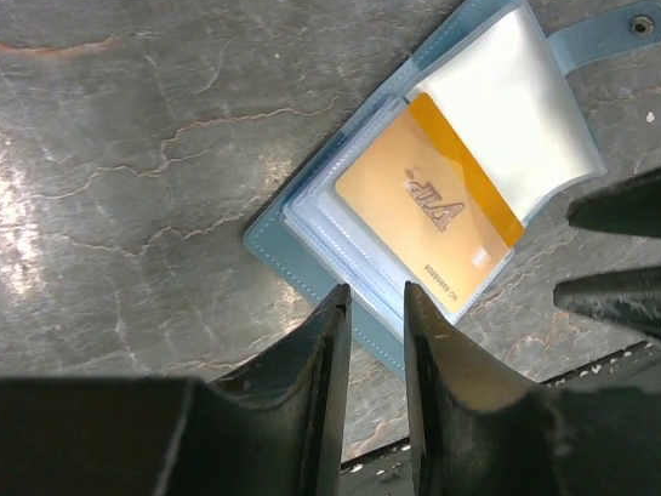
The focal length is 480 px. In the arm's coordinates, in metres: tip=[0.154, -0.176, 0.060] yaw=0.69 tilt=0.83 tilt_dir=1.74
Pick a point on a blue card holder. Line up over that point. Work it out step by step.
Blue card holder: at (305, 245)
Going straight down, the gripper lands at: (317, 267)
Offset right in the image ~ -0.004 m
Offset up in the image ~ 0.009 m
Image right, in the arm's axes = (cos(yaw), sin(yaw)) = (cos(0.69), sin(0.69)) = (0.771, 0.637)
Image up, in the arm's axes = (-sin(yaw), cos(yaw)) = (-0.637, 0.771)
Move = offset right * image right + offset up * image up = -0.004 * (0.771, 0.637) + 0.009 * (-0.637, 0.771) = (-0.009, 0.004) m
Target = tip + move = (0.154, -0.176) + (-0.009, 0.004) = (0.145, -0.172) m
Distance to move = sqrt((-0.009)**2 + 0.004**2) = 0.010 m
Lined up before the move (within 0.02 m)? 0.010 < 0.02, so yes
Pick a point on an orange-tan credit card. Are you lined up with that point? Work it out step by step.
Orange-tan credit card: at (429, 217)
Going straight down, the gripper lands at: (317, 267)
Offset right in the image ~ 0.047 m
Offset up in the image ~ 0.019 m
Image right, in the arm's axes = (cos(yaw), sin(yaw)) = (cos(0.69), sin(0.69)) = (0.771, 0.637)
Image up, in the arm's axes = (-sin(yaw), cos(yaw)) = (-0.637, 0.771)
Move = offset right * image right + offset up * image up = 0.047 * (0.771, 0.637) + 0.019 * (-0.637, 0.771) = (0.024, 0.045) m
Target = tip + move = (0.154, -0.176) + (0.024, 0.045) = (0.178, -0.131) m
Distance to move = sqrt(0.024**2 + 0.045**2) = 0.051 m
Lined up (within 0.02 m)? 0.051 >= 0.02, so no
